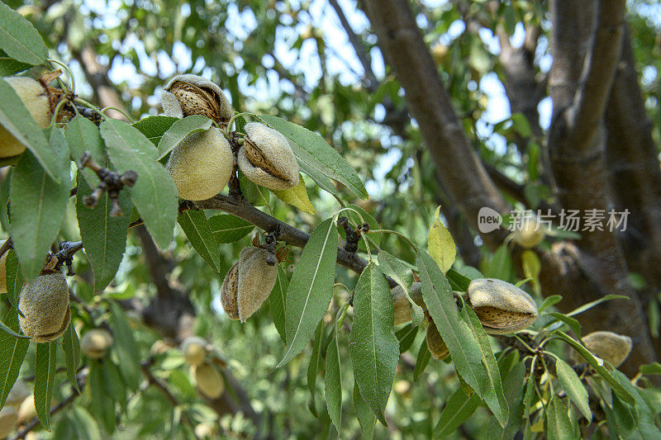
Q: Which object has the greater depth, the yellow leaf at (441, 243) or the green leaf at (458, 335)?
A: The yellow leaf
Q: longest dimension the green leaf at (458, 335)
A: Approximately 3.6 inches
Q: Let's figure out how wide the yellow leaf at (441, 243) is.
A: Approximately 0.6 inches
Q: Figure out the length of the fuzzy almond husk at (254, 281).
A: Approximately 1.5 inches
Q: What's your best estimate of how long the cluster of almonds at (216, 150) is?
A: Approximately 2.8 inches
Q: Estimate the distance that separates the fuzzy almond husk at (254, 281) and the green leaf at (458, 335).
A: Approximately 4.2 inches
